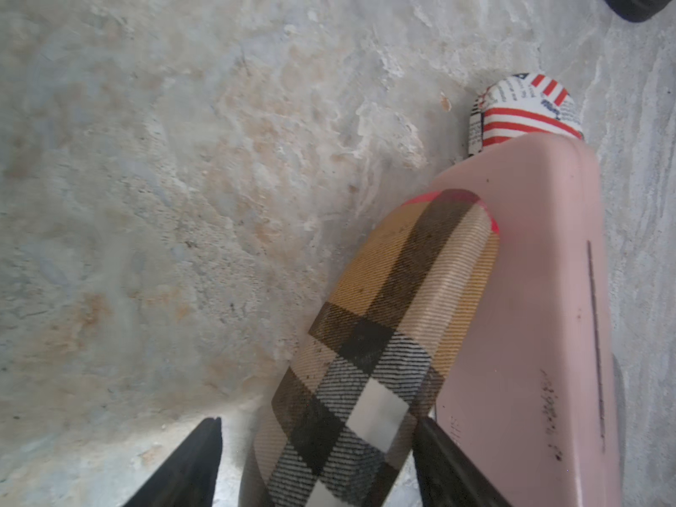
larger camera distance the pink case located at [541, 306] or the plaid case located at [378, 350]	The pink case.
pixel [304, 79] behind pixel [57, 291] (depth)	0.047 metres.
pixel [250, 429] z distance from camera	0.125 metres.
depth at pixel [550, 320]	0.113 metres.
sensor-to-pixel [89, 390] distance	0.102 metres.
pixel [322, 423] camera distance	0.087 metres.
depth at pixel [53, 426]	0.097 metres.
